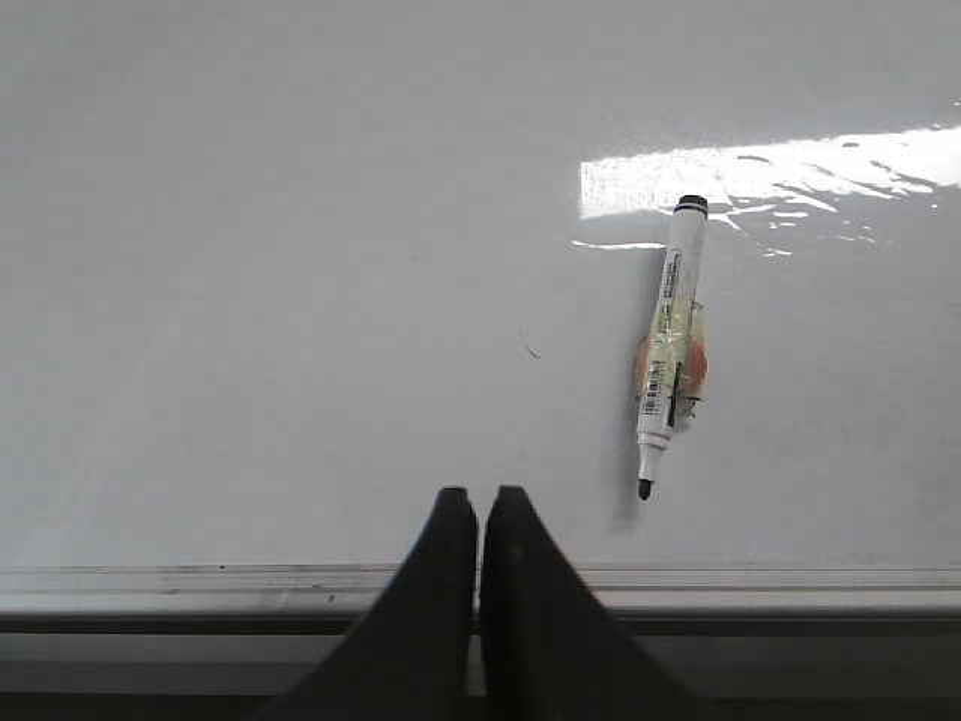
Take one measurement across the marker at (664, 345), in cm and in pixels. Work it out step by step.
Physical span ≈ 13.2 cm
Endpoints: (638, 484), (693, 196)
Span in the image = √((693 − 638)² + (484 − 196)²) = 293 px
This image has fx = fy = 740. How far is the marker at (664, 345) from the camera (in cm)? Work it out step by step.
Depth = focal length × physical span / span in the image = 740 × 13.2 / 293 = 33.3 cm
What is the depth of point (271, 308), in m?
0.364
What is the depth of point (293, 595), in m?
0.315
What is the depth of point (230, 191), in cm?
38.8
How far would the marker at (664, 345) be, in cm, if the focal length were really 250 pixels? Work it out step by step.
Depth = focal length × physical span / span in the image = 250 × 13.2 / 293 = 11.3 cm
